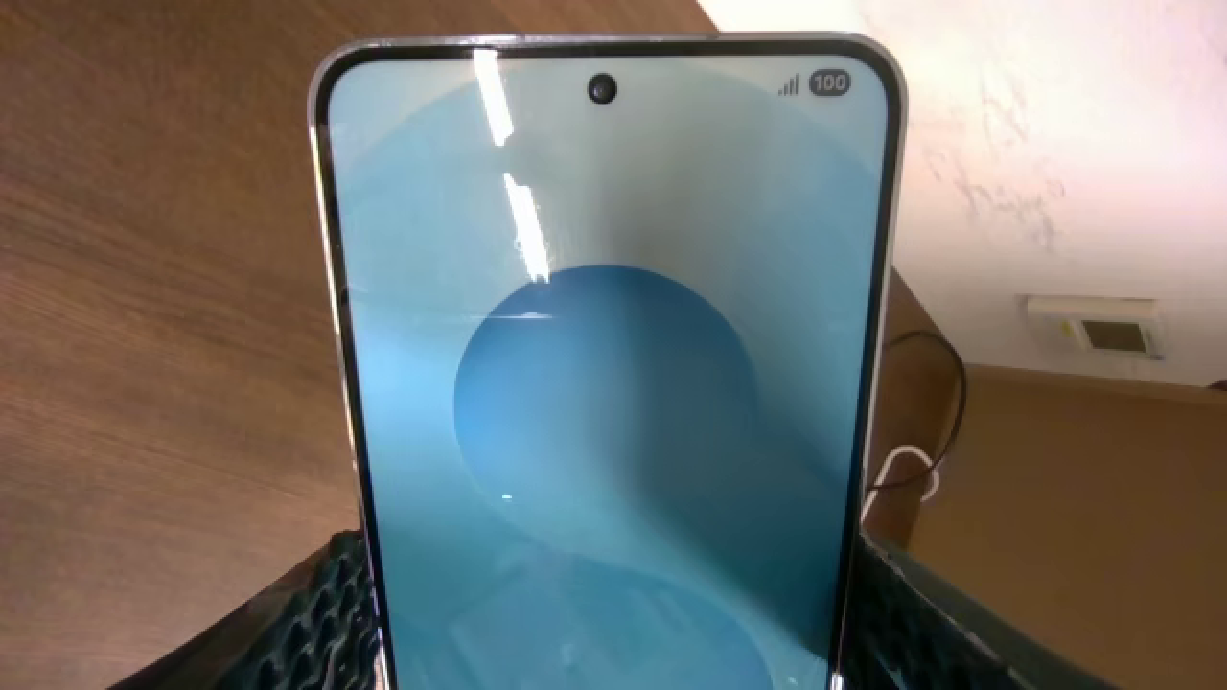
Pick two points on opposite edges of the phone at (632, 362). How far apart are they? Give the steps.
Physical size ≈ 7.1 cm
Opposite edges: (342, 362), (875, 362)
Apparent size = 875 - 342 = 533 px
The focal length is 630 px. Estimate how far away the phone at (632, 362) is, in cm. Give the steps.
Depth = focal length · physical size / apparent size = 630 · 7.1 / 533 = 8.4 cm
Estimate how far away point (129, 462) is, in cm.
31.4
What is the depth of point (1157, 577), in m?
0.749
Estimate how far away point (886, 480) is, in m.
0.870
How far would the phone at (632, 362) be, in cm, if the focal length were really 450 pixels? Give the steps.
Depth = focal length · physical size / apparent size = 450 · 7.1 / 533 = 6.0 cm
